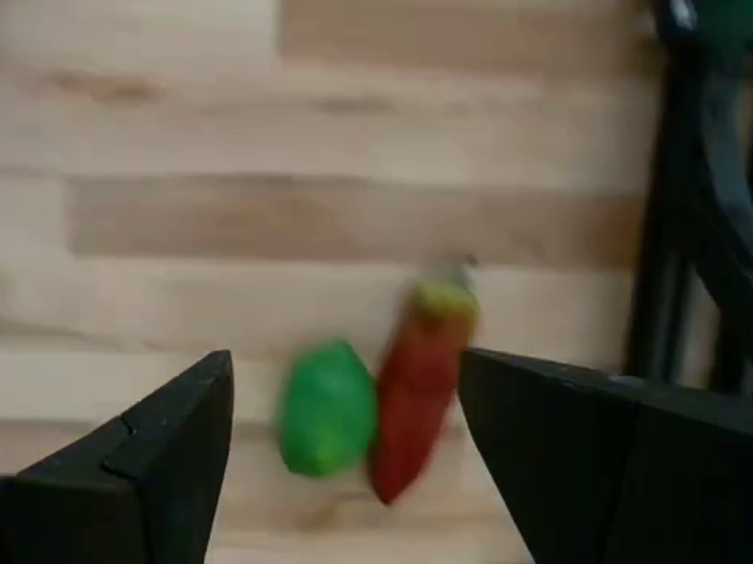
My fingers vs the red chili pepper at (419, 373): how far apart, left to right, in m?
Probably 0.046 m right.

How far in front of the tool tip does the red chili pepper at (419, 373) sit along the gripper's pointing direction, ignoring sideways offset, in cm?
Roughly 11.9 cm.

